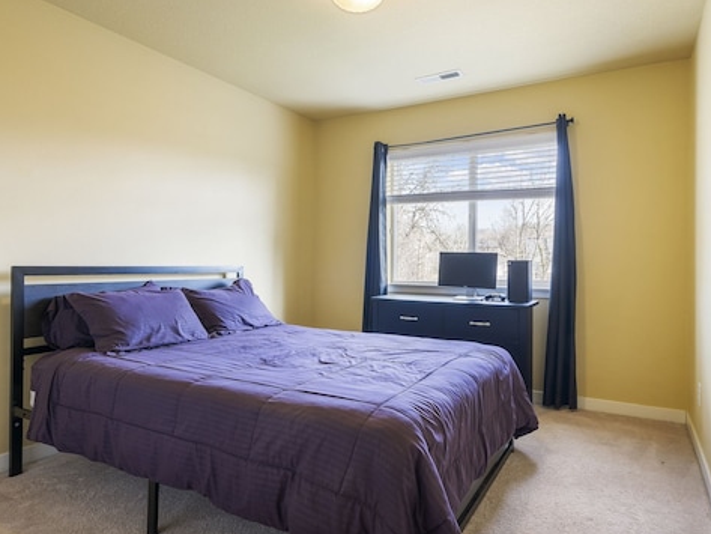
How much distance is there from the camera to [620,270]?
3487 millimetres

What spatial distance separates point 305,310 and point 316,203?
3.63 ft

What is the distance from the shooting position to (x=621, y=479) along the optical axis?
2403 mm

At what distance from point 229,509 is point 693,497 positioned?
2130 millimetres

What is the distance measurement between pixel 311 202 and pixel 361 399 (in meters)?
3.45

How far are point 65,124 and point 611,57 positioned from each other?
3.57 metres

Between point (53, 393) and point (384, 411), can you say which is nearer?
point (384, 411)

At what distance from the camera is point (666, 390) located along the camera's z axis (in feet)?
10.9

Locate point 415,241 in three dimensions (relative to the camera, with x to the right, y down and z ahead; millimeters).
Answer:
(568, -240, 4436)

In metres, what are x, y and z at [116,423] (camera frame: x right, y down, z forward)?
(-1.00, 0.66, 1.97)

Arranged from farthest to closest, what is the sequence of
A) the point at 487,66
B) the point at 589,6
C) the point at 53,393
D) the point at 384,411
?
1. the point at 487,66
2. the point at 589,6
3. the point at 53,393
4. the point at 384,411

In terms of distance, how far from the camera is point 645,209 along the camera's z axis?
11.2 feet

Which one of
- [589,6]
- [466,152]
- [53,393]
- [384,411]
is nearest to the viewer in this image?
[384,411]

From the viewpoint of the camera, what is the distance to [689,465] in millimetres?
2554

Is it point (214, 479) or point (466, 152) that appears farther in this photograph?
point (466, 152)

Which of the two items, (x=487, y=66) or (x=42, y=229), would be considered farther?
(x=487, y=66)

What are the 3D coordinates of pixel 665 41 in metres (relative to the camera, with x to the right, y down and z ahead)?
(2.00, -1.45, 3.04)

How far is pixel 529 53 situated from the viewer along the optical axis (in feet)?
10.6

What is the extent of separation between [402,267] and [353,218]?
2.22 ft

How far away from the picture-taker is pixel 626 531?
1936 millimetres

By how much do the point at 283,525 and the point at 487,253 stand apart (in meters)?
2.86

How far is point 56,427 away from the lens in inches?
86.1

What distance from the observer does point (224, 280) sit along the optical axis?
12.3ft
